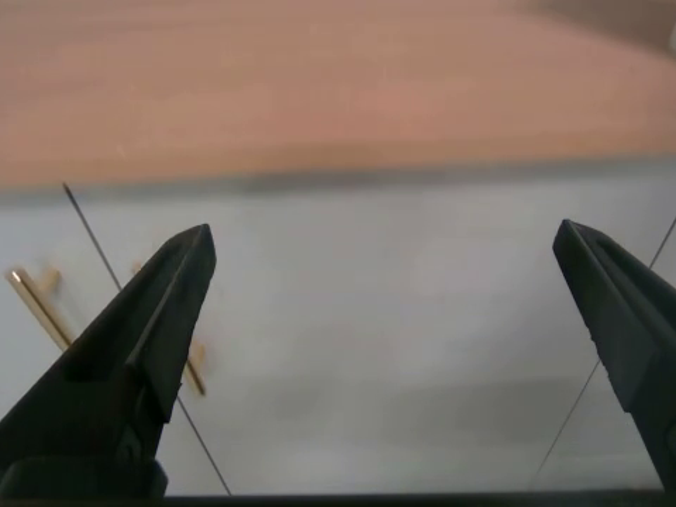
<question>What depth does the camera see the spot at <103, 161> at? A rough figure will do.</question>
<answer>In camera coordinates, the spot at <103, 161> has a depth of 23 cm.</answer>
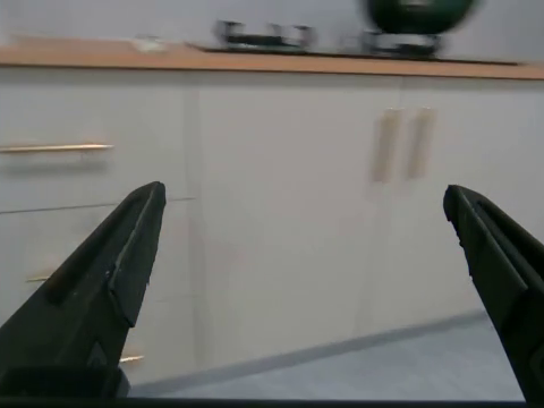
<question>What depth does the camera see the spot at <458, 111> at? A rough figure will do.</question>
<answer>In camera coordinates, the spot at <458, 111> has a depth of 77 cm.</answer>
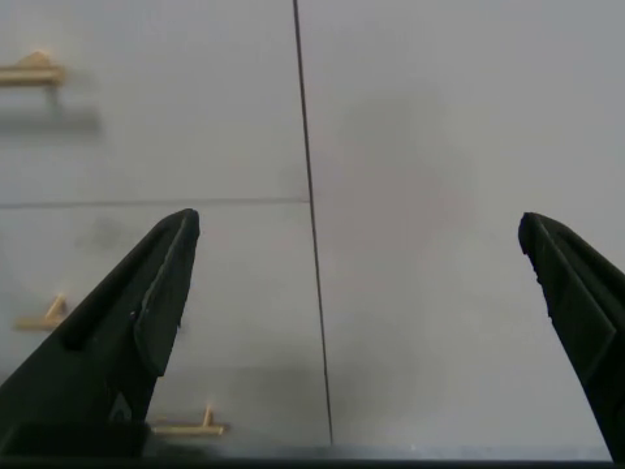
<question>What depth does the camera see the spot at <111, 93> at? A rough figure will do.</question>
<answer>In camera coordinates, the spot at <111, 93> has a depth of 24 cm.</answer>
